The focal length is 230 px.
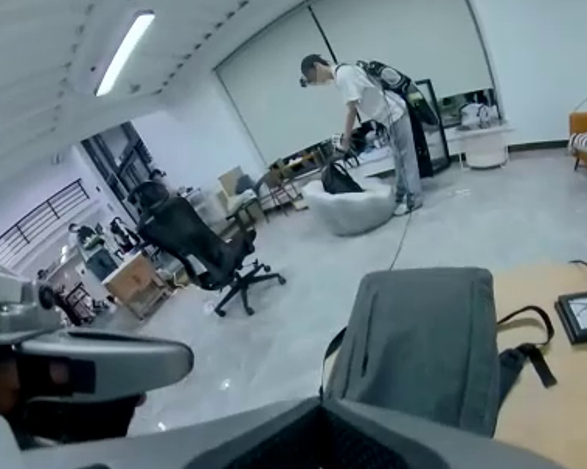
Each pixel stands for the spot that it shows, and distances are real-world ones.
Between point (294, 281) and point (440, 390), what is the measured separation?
1.573 metres

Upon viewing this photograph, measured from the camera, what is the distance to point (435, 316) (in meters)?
0.317

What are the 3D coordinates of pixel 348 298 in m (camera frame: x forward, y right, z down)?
(1.307, 0.320, 0.373)

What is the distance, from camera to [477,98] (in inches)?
82.62

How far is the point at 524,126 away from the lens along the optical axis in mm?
1825

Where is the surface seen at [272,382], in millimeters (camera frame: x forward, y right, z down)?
(1043, -127, 743)

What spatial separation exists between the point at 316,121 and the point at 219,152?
1.732m

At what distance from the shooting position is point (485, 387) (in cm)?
20.5

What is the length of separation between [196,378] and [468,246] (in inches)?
76.39

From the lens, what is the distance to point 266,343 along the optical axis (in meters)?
1.318

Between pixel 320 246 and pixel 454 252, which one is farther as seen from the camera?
pixel 320 246

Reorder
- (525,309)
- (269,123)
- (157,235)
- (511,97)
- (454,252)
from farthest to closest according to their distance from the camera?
1. (269,123)
2. (511,97)
3. (157,235)
4. (454,252)
5. (525,309)

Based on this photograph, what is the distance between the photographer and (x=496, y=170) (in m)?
1.807

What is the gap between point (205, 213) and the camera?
14.219 feet

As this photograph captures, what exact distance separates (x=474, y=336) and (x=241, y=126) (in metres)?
4.020

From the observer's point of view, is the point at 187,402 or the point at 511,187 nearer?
the point at 187,402

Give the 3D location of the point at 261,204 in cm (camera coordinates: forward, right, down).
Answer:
(392.5, -52.0, -49.8)

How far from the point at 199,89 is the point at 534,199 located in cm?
439.5

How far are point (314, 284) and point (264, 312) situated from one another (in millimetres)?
411

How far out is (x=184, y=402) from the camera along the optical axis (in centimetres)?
120.8

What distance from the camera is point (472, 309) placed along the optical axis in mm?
290

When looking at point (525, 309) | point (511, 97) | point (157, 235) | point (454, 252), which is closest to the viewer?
point (525, 309)

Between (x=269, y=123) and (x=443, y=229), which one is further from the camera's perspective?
(x=269, y=123)
